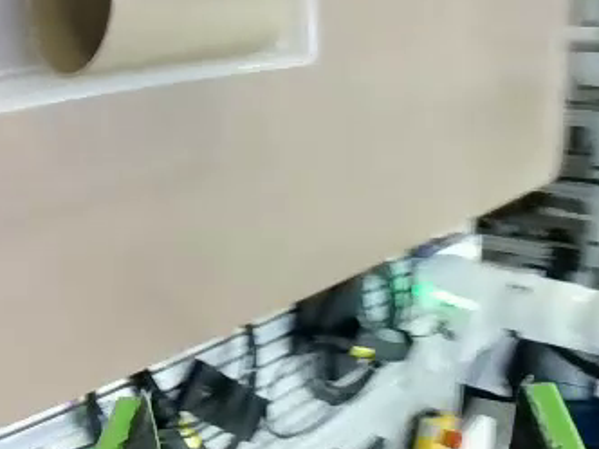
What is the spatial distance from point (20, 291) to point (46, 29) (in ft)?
0.525

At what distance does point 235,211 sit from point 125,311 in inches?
4.88

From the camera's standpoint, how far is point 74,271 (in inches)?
16.28

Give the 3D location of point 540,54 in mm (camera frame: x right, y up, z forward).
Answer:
(392, 275, 992)

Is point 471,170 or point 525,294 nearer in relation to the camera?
point 471,170

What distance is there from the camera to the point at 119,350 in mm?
451

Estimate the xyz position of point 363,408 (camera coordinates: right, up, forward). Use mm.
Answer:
(101, -294, 1014)

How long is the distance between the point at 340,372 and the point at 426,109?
387 mm

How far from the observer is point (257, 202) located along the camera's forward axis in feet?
1.771

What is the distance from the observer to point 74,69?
0.347 metres

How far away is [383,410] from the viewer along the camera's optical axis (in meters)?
1.065

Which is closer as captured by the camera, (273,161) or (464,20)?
(273,161)

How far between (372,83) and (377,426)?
0.640m

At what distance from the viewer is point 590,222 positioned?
2357mm

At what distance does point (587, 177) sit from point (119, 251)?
2108 mm

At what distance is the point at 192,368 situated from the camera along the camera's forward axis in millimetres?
700

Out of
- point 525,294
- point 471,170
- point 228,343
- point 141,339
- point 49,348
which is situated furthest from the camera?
point 525,294

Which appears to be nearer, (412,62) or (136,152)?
(136,152)

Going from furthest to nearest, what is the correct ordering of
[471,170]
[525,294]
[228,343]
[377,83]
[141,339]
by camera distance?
1. [525,294]
2. [471,170]
3. [228,343]
4. [377,83]
5. [141,339]

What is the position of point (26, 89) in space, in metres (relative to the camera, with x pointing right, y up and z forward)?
(-0.154, 0.075, 0.340)

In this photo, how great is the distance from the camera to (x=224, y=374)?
0.728m

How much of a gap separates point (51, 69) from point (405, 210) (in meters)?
0.466

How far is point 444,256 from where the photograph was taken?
1.126 metres
